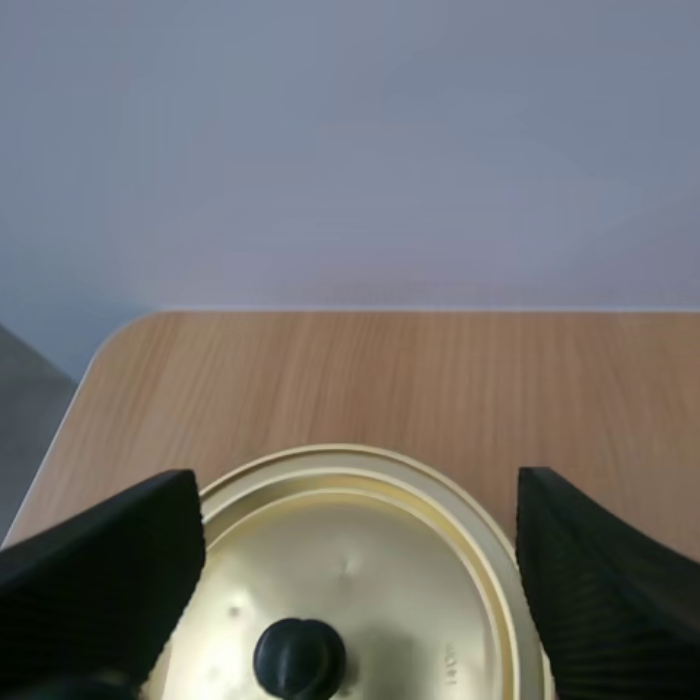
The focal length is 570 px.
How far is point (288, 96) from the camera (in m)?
0.251
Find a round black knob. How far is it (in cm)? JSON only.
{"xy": [298, 652], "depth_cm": 18.5}
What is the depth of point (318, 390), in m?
0.356
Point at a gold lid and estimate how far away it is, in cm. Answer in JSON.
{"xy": [430, 633], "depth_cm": 20.1}
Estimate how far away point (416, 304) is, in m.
0.379
